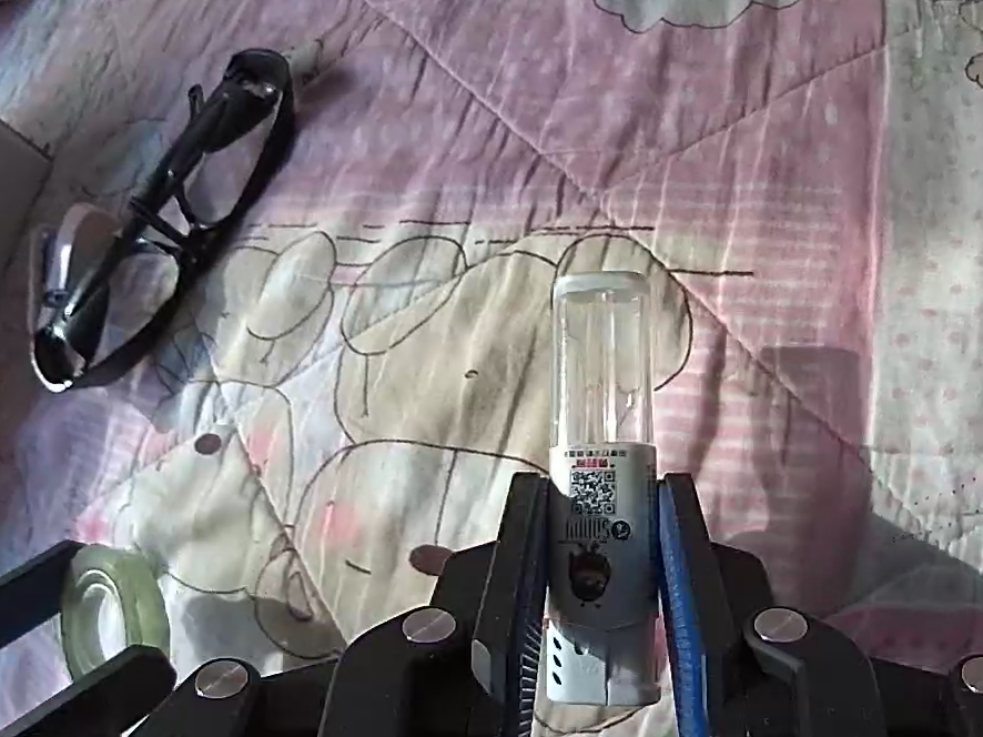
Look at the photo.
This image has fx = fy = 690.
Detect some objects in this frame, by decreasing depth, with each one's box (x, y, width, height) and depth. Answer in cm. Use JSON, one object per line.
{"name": "black eyeglasses", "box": [31, 49, 264, 343], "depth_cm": 19.5}
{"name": "green tape roll", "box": [60, 544, 110, 136], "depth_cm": 13.4}

